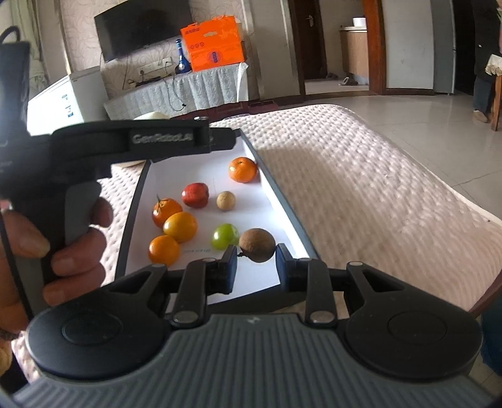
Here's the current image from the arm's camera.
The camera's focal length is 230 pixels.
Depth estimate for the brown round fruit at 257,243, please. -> 13.4 centimeters
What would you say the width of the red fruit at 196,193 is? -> 3.4 centimeters
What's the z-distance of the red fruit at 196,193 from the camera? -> 28.1 centimeters
